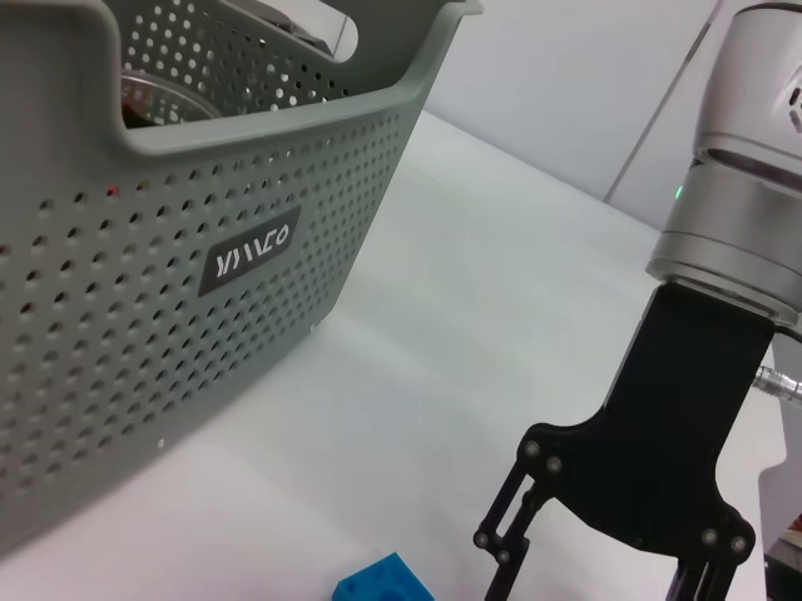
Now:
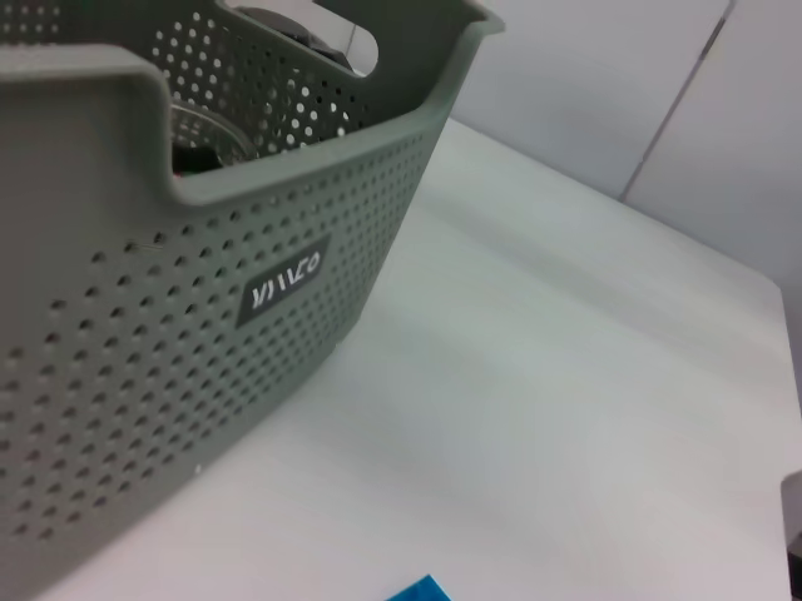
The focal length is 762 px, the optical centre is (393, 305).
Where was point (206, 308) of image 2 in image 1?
[165, 271]
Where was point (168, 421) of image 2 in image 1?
[127, 388]
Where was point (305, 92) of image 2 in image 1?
[284, 77]
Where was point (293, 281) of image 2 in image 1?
[261, 252]
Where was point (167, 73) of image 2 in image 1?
[147, 56]
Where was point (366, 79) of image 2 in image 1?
[345, 64]
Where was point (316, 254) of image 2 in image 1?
[285, 227]
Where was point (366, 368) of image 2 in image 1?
[341, 353]
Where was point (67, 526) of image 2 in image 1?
[20, 490]
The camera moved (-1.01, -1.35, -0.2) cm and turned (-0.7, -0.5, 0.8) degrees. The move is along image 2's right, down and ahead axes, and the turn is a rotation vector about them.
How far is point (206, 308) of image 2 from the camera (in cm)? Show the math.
In image 1: (165, 271)
Lens distortion: small
Without the rotation = (165, 271) rotated by (0.7, 0.5, -0.8) degrees = (172, 265)
Parallax in y = 265 - 308 = -43 px
Pixels from centre = 265 - 305 = -40 px
Depth = (focal length * move down - pixels from centre * move ahead) / parallax = (762 * (-1.35) - (-40) * (-0.2)) / (-43) = (-1028.7 - 8) / (-43) = -1036.7 / (-43) = 24.1 cm
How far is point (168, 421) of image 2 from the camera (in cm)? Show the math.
In image 1: (127, 388)
Lens distortion: small
Without the rotation = (127, 388) rotated by (0.7, 0.5, -0.8) degrees = (136, 382)
Parallax in y = 382 - 421 = -39 px
Pixels from centre = 382 - 305 = 77 px
Depth = (focal length * move down - pixels from centre * move ahead) / parallax = (762 * (-1.35) - 77 * (-0.2)) / (-39) = (-1028.7 - (-15.4)) / (-39) = -1013.3 / (-39) = 26.0 cm
